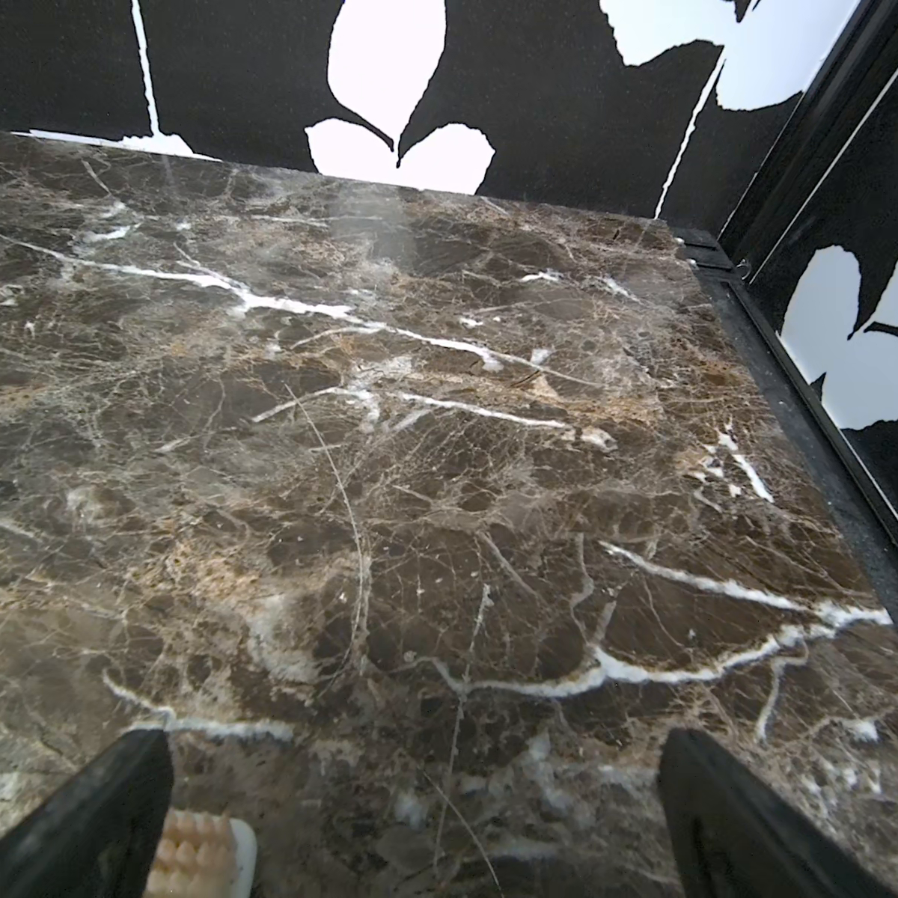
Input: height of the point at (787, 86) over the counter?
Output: 85 mm
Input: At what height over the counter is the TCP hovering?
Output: 65 mm
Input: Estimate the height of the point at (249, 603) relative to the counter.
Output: 0 mm
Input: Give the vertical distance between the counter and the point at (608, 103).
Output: 61 mm
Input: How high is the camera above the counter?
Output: 170 mm
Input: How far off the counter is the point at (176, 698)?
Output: 0 mm
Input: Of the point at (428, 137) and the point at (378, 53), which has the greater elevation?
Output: The point at (378, 53)
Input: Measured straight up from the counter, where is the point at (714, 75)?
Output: 84 mm
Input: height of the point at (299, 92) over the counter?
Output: 39 mm
